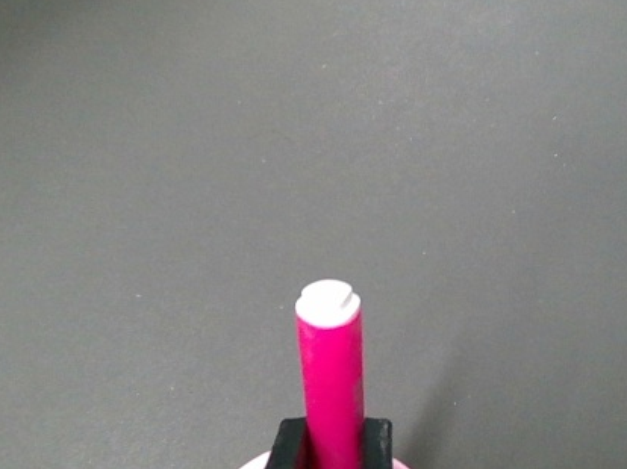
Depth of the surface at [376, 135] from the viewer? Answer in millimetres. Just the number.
356
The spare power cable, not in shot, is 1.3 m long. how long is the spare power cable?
1.3 m
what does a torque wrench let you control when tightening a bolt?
the tightening torque
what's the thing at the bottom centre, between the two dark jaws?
a marker-like cylinder
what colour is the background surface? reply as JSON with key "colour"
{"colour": "grey"}
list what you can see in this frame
A marker-like cylinder with a white end, two dark gripper tips, part of a pale rounded edge and a plain grey surface.
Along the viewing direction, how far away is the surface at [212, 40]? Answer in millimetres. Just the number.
388
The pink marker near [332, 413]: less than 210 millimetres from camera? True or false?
true
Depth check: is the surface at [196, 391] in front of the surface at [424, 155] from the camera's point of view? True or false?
true
